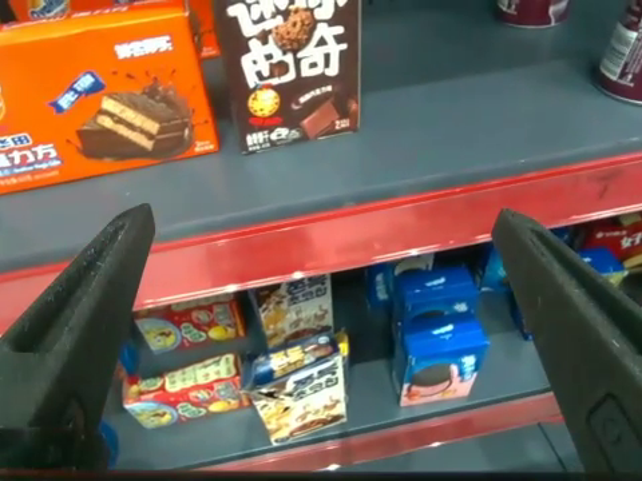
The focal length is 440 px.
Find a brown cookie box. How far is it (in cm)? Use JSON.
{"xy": [290, 47], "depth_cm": 27.4}
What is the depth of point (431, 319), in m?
0.536
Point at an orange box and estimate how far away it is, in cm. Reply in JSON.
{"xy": [62, 99], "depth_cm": 27.4}
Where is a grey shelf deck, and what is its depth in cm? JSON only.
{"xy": [486, 108], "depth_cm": 33.8}
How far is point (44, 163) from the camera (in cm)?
30.2
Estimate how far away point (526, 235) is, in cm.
10.5
